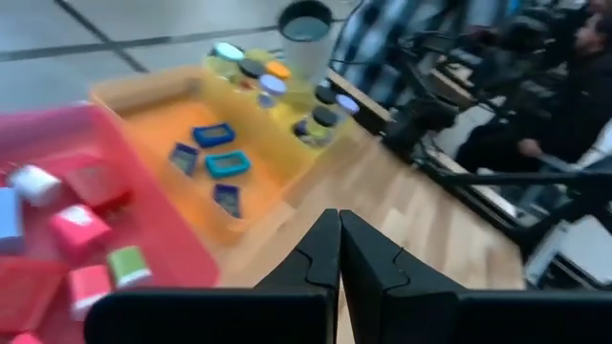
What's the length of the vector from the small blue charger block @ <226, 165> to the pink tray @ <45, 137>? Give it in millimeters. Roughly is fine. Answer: 206 millimeters.
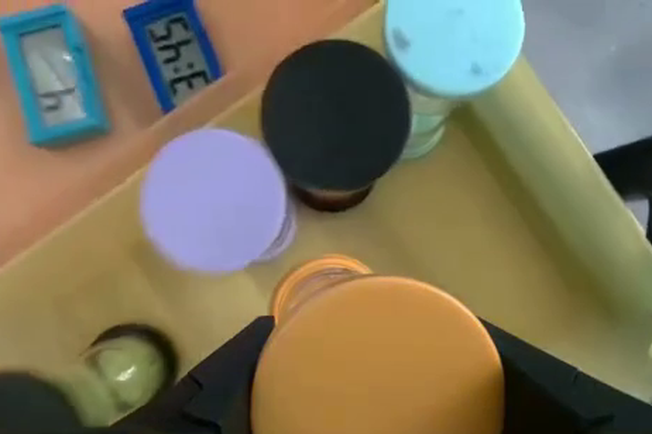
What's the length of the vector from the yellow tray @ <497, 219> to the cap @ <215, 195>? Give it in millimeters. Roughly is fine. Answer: 159 millimeters.
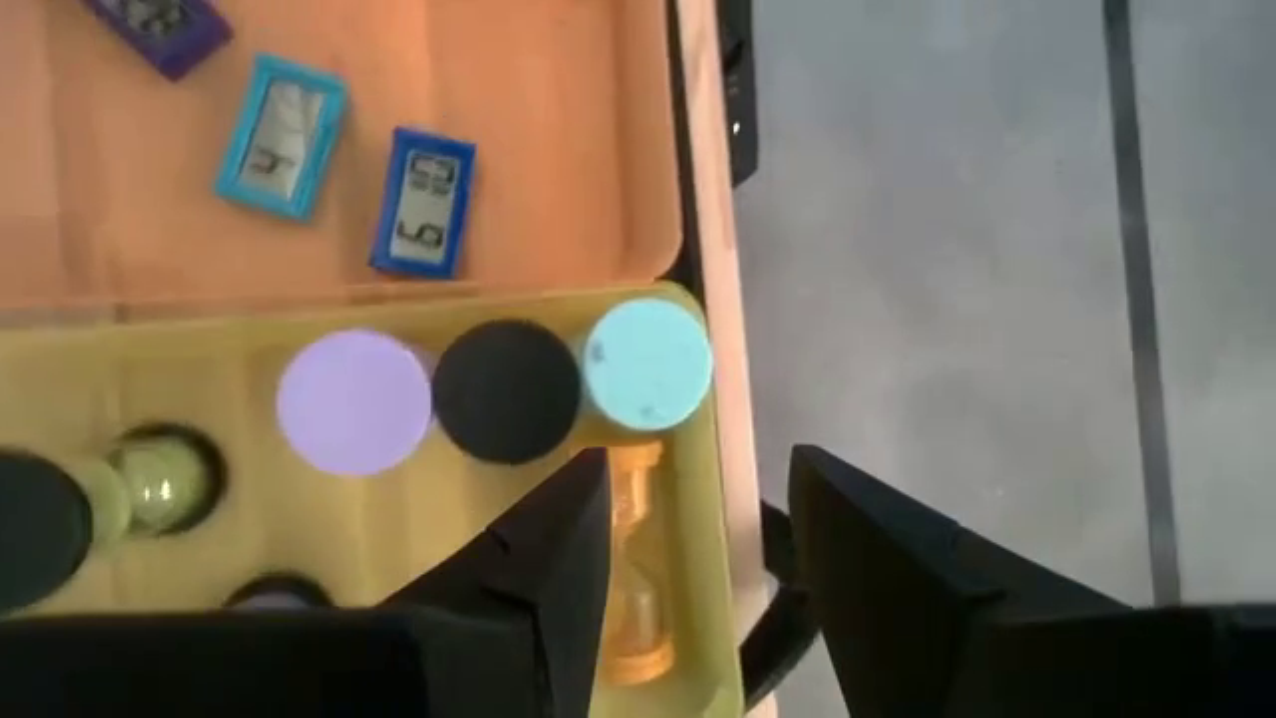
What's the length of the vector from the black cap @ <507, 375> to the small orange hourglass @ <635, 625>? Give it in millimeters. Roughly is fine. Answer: 134 millimeters.
